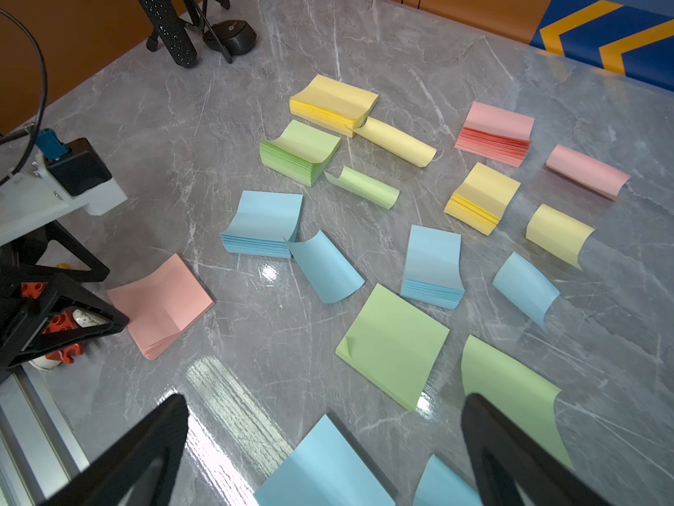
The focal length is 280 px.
pixel (168, 75) z distance from camera: 18 inches
pixel (126, 480) z distance from camera: 3 inches
pixel (7, 473) z distance from camera: 10 inches
pixel (151, 465) z distance from camera: 3 inches
pixel (33, 485) z distance from camera: 9 inches
